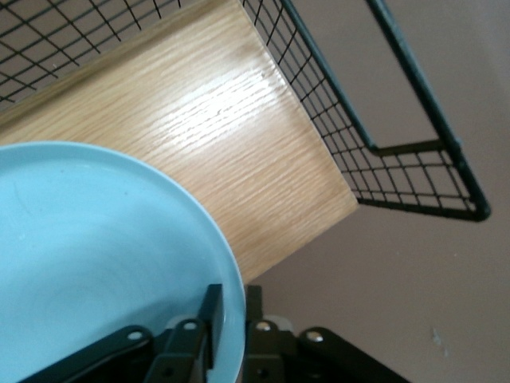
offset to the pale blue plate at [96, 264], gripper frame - 0.07 m to the left, 0.02 m up and 0.00 m forward
